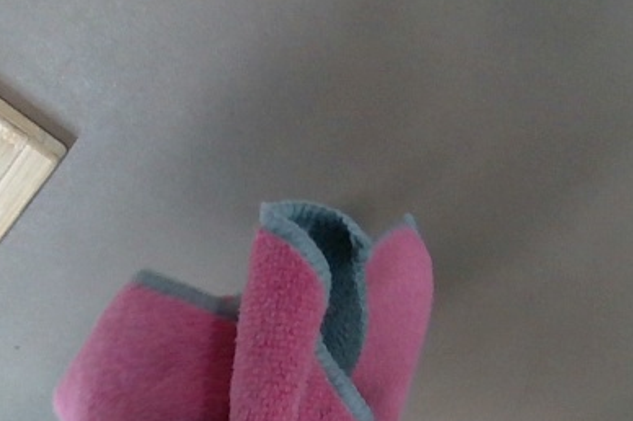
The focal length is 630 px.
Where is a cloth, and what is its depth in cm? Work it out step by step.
Location: (190, 382)
Opposite edges: (57, 390), (412, 374)
Apparent size = √((412 - 57)² + (390 - 374)²) = 355 px
Real size ≈ 10.6 cm
Depth = focal length · real size / apparent size = 630 · 10.6 / 355 = 18.8 cm
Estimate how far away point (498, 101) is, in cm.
32.5
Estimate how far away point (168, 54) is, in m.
0.322
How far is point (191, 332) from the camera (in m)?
0.179
